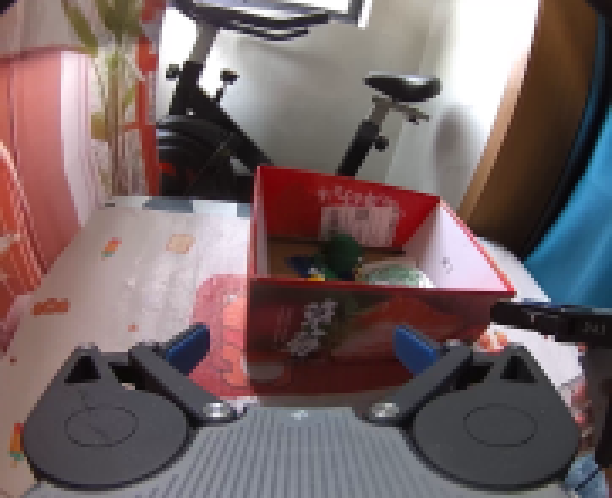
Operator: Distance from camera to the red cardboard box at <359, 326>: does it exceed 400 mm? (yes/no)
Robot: no
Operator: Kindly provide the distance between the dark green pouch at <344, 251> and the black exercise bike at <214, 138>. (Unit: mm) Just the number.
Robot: 598
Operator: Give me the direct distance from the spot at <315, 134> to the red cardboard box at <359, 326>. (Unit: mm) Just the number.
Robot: 981
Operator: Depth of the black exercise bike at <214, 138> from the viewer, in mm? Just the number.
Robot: 770
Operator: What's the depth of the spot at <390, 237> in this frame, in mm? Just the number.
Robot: 463
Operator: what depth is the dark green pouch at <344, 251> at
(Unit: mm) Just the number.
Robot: 395
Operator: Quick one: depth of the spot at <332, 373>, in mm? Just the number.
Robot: 293
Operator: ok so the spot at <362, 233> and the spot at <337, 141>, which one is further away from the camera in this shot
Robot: spot at <337, 141>
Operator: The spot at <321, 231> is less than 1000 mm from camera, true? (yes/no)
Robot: yes
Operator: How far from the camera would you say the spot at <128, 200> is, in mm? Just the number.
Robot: 487
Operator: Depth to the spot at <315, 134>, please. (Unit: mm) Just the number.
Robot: 1067
